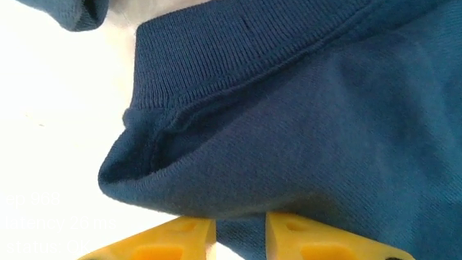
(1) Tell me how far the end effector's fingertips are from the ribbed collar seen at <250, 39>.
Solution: about 0.053 m
